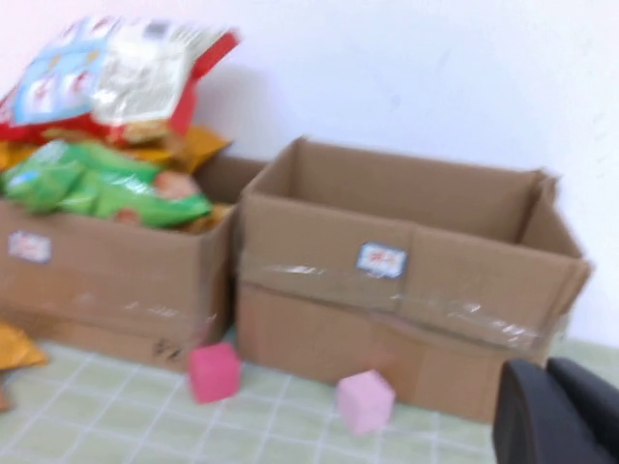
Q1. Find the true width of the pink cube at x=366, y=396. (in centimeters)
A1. It's about 4.8 centimeters across.

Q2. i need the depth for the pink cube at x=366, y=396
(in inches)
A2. The pink cube at x=366, y=396 sits about 18.6 inches away.

